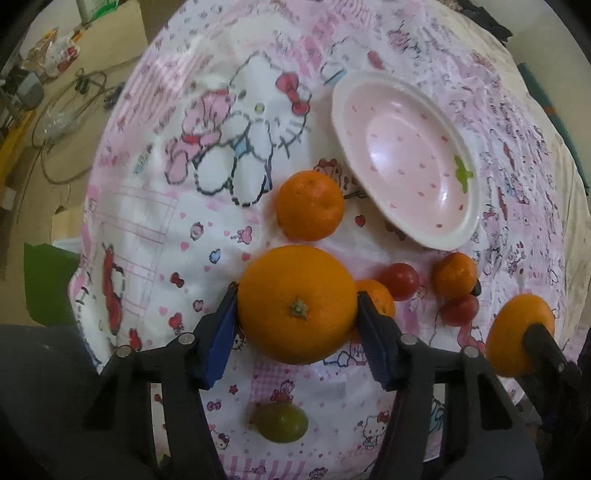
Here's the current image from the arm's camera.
Straight-line distance, the spot at pixel (255, 397) to the spot at pixel (358, 67)?
[a] 649 millimetres
[b] 329 millimetres
b

Which of the spot at pixel (255, 397) and the spot at pixel (311, 89) is at the front, depth-wise?
[a] the spot at pixel (255, 397)
[b] the spot at pixel (311, 89)
a

For my depth test, please say which of the spot at pixel (218, 202) and the spot at pixel (358, 67) is the farther object.
[a] the spot at pixel (358, 67)
[b] the spot at pixel (218, 202)
a

How far off is the spot at pixel (449, 175) from whoever took this picture?
[a] 402 millimetres
[b] 218 millimetres
b

